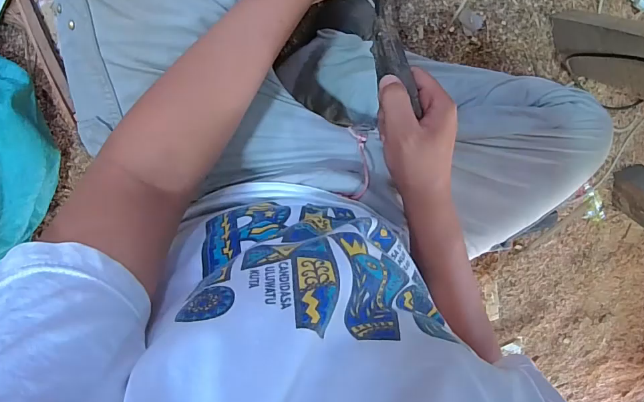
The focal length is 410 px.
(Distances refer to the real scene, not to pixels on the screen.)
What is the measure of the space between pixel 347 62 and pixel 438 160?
0.969ft

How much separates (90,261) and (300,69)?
18.62 inches

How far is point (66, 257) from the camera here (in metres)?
0.18

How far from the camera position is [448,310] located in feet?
1.24

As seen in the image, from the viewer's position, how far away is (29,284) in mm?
158

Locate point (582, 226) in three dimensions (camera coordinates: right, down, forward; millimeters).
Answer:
(683, 84, 926)

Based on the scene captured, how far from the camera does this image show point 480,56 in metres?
0.70

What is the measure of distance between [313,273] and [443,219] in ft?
0.56

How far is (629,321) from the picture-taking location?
3.652ft

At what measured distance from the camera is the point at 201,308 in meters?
0.20

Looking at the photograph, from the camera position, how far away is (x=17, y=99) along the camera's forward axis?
53.5 centimetres

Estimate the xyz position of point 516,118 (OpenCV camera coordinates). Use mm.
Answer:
(251, -103, 481)

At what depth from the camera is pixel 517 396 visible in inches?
8.71

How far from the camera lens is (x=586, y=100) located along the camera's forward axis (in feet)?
1.57

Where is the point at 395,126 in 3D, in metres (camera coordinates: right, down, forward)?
(0.060, -0.061, 0.330)

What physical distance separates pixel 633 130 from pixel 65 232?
1.07m
